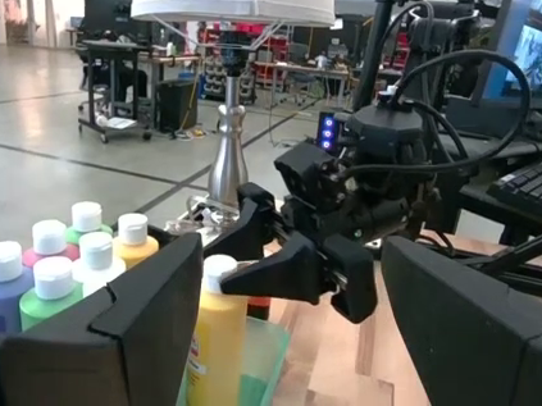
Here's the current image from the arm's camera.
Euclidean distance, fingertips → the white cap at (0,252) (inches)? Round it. 12 in.
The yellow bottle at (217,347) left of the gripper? Yes.
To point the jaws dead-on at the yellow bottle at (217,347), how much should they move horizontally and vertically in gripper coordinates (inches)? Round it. Left by 2 in, then down by 7 in.
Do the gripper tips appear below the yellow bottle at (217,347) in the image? No.
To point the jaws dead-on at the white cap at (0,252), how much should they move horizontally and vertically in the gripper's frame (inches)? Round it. Left by 8 in, then down by 4 in.
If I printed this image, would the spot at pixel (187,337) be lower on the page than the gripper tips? Yes.
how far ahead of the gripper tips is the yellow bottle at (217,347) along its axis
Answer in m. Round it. 0.17 m.
